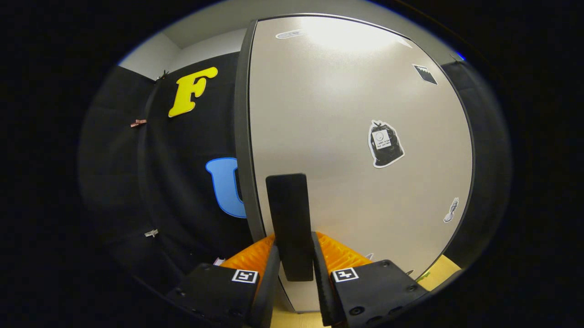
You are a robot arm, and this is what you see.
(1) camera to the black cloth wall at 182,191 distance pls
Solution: Measured from the camera, the black cloth wall at 182,191 is 530 millimetres away.
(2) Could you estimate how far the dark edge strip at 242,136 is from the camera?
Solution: The z-distance from the camera to the dark edge strip at 242,136 is 141 millimetres.
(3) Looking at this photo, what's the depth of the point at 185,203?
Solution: The picture puts the point at 185,203 at a depth of 531 millimetres.
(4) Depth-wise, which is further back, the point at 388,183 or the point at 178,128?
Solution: Given the point at 388,183 and the point at 178,128, the farther one from the lens is the point at 178,128.
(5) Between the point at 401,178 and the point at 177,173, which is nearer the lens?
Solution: Of the two, the point at 177,173 and the point at 401,178, the one nearest the camera is the point at 401,178.
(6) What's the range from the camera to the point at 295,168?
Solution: The range from the camera to the point at 295,168 is 144 millimetres.
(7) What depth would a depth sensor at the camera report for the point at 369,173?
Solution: The z-distance from the camera to the point at 369,173 is 142 millimetres.
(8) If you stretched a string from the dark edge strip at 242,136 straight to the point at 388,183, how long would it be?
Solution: The distance separating the dark edge strip at 242,136 and the point at 388,183 is roughly 168 millimetres.
